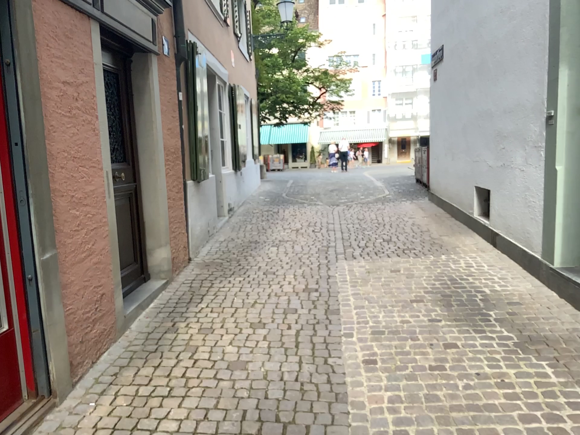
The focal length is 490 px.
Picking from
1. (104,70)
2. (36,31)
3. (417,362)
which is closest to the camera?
(36,31)

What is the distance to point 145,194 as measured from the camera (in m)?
4.27

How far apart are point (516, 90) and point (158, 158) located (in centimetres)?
340

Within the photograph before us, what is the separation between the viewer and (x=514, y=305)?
3.60m

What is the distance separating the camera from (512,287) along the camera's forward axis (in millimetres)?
3996

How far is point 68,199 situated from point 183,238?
7.57 feet

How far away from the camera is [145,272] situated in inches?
169

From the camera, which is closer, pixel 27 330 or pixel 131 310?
pixel 27 330

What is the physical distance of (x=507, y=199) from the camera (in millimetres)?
4875

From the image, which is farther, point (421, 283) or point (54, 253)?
point (421, 283)

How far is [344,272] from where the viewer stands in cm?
472

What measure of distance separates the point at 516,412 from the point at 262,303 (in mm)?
2078

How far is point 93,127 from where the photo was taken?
303cm

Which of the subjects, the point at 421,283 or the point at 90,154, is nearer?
the point at 90,154

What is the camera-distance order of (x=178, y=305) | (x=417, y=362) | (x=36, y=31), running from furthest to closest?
(x=178, y=305)
(x=417, y=362)
(x=36, y=31)

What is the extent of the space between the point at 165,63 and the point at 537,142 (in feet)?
11.0

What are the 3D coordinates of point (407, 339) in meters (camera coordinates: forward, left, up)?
(3.16, -0.80, -0.79)

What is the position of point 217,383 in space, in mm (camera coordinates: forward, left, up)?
(2721, 379, -925)

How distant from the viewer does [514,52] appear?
15.2 ft

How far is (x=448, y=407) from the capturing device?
2396mm

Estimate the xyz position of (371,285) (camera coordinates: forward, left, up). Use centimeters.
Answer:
(427, -76, -59)

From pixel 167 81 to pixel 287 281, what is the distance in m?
2.17

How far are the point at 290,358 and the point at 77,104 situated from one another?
198cm
